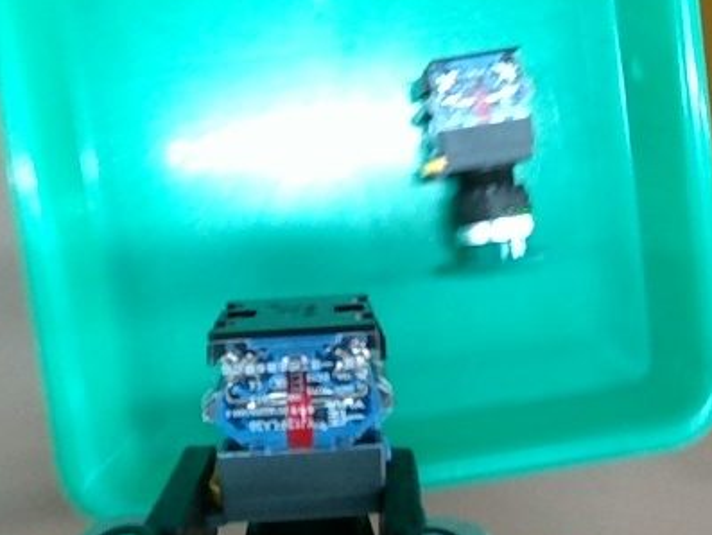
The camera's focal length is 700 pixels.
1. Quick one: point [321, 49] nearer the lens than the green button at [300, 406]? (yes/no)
no
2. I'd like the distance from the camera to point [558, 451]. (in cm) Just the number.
26.4
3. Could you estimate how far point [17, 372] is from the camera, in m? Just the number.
0.271
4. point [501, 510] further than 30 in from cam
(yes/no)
no
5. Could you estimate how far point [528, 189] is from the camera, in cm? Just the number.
27.5
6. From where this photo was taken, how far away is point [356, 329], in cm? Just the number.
14.2
